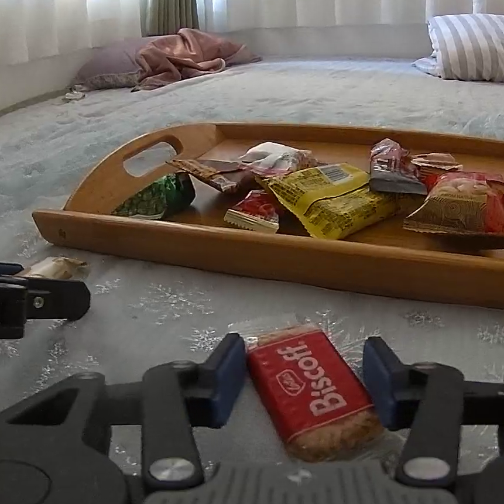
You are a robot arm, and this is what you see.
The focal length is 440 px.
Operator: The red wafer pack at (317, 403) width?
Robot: Somewhere near 2.9 cm.
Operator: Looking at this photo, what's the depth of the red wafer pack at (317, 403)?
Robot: The red wafer pack at (317, 403) sits about 12.4 cm away.
